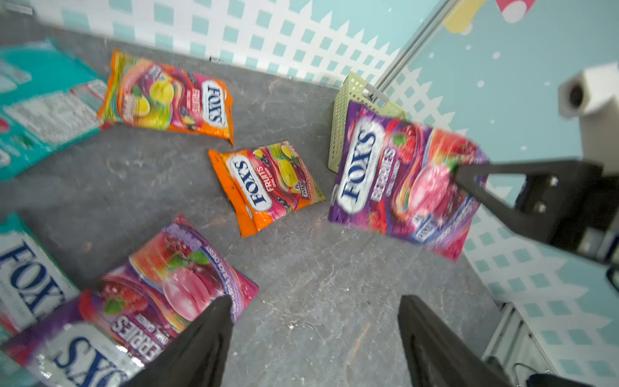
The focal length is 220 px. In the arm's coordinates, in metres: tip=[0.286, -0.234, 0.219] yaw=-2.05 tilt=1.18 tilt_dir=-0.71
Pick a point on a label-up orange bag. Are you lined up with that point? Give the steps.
Label-up orange bag: at (269, 186)
Going straight down, the gripper lands at: (222, 343)
Error right in the image ≈ 0.022 m
Error up in the image ≈ 0.201 m
Image right, in the arm's axes = (cos(yaw), sin(yaw)) = (cos(-2.05), sin(-2.05)) = (-0.461, -0.887)
Image up, in the arm's axes = (-sin(yaw), cos(yaw)) = (0.887, -0.461)
Move = error right * image right + error up * image up = 0.022 * (-0.461, -0.887) + 0.201 * (0.887, -0.461) = (0.168, -0.112) m
Goal = tip + move = (0.286, -0.234) + (0.168, -0.112) = (0.454, -0.346) m
Distance to move = sqrt(0.168^2 + (-0.112)^2) = 0.202 m
Lined up (within 0.02 m)? 0.202 >= 0.02, so no
